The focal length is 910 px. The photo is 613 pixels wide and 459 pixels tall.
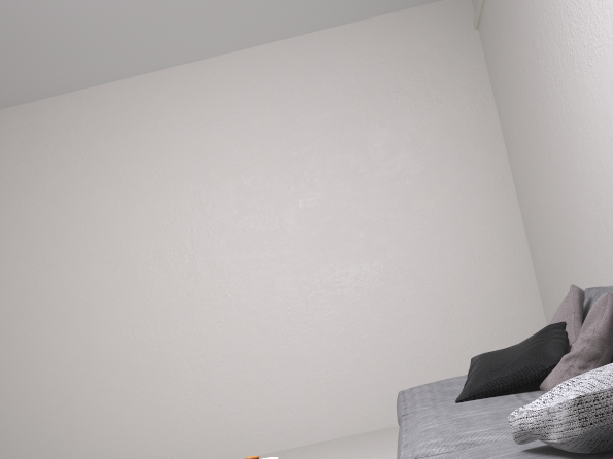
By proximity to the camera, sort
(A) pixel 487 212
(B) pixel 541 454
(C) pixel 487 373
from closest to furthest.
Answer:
1. (B) pixel 541 454
2. (C) pixel 487 373
3. (A) pixel 487 212

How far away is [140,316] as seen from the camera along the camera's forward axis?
7.39m

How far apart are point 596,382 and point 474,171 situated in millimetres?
5621

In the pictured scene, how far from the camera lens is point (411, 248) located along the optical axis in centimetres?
720

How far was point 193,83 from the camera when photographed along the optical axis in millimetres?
7526

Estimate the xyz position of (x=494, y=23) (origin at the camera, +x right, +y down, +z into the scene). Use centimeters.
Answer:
(132, -144, 648)

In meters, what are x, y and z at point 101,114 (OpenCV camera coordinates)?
(-1.67, -0.93, 7.59)

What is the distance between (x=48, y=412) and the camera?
24.3 ft

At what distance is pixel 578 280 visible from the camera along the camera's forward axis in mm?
5401

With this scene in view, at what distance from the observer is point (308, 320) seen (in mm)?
7237

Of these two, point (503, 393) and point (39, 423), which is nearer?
point (503, 393)

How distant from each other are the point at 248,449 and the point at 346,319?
1.30 metres

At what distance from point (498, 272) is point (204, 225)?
7.77ft

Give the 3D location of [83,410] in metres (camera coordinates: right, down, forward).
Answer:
(-1.80, 1.47, 7.37)

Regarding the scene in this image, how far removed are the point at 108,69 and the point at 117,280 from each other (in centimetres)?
167

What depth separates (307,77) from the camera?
7.43 metres

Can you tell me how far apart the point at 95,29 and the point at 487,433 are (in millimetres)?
4805

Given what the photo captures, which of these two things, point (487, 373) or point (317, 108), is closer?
point (487, 373)

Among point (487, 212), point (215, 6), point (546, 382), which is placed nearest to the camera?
point (546, 382)

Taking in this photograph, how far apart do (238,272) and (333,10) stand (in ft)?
7.07

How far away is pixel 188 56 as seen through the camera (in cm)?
737

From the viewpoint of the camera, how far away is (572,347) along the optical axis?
3.00 metres

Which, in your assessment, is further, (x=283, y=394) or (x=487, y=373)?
(x=283, y=394)
